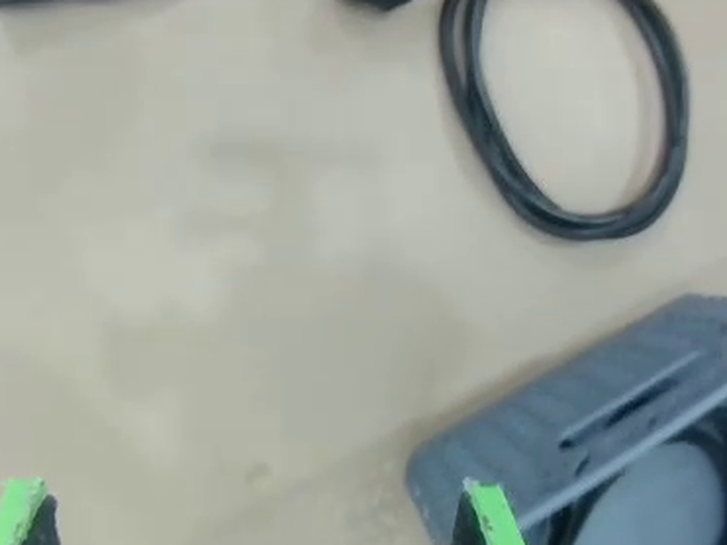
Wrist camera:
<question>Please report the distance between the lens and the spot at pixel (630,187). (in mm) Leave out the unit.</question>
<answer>367</answer>
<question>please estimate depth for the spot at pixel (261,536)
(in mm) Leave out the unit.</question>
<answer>348</answer>
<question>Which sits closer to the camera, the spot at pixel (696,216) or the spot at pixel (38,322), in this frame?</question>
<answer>spot at pixel (38,322)</answer>
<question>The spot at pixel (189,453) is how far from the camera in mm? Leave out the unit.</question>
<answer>339</answer>
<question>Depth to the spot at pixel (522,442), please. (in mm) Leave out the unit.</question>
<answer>305</answer>
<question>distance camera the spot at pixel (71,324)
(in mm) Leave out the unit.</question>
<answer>325</answer>
